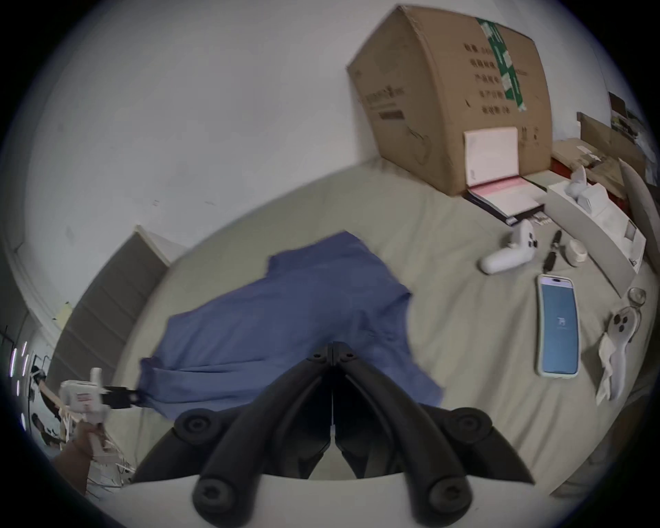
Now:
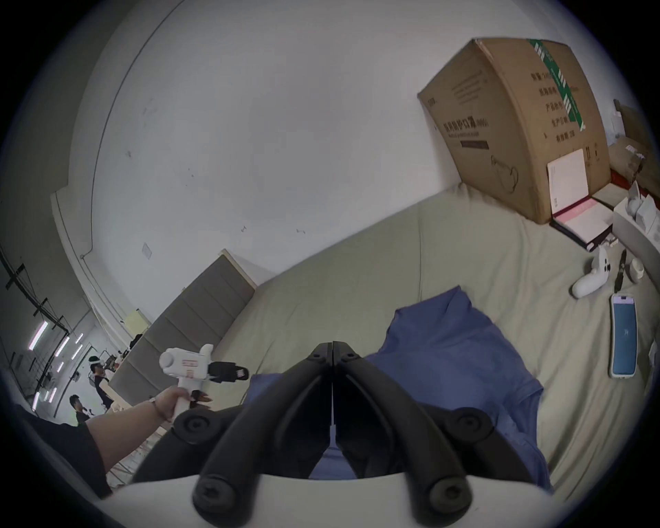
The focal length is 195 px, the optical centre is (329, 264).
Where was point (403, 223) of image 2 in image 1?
[309, 194]
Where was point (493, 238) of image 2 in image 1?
[393, 207]
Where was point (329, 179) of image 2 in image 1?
[239, 148]
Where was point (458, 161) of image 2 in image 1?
[377, 134]
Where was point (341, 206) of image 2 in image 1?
[250, 176]
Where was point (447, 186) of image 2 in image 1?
[363, 159]
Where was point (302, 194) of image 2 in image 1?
[212, 164]
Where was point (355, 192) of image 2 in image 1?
[265, 161]
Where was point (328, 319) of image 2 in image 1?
[217, 292]
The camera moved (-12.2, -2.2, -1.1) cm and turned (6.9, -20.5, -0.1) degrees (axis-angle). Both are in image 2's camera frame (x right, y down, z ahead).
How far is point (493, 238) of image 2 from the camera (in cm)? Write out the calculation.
In image 1: (393, 207)
Lens distortion: too large to triangulate
Depth ≈ 39.9 cm
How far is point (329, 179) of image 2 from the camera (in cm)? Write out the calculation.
In image 1: (239, 148)
Lens distortion: too large to triangulate
Depth ≈ 94.5 cm
